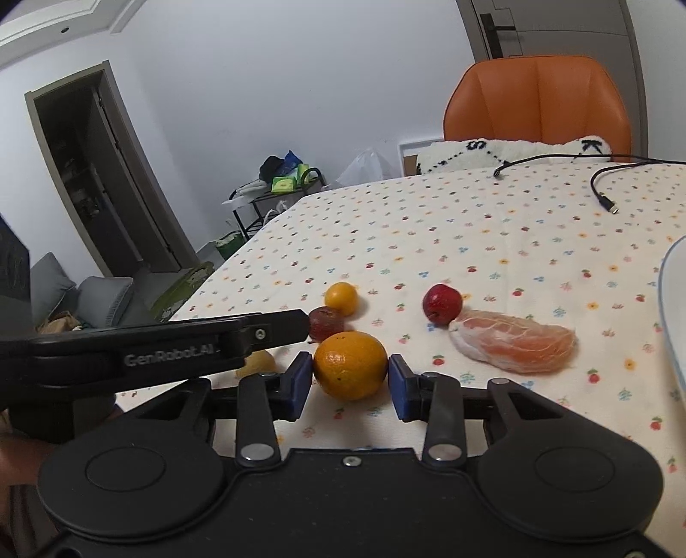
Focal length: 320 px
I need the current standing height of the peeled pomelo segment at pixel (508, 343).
The peeled pomelo segment at pixel (508, 343) stands 2.2 centimeters high.
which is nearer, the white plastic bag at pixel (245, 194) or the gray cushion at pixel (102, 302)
Between the white plastic bag at pixel (245, 194) and the gray cushion at pixel (102, 302), the one more in the foreground is the gray cushion.
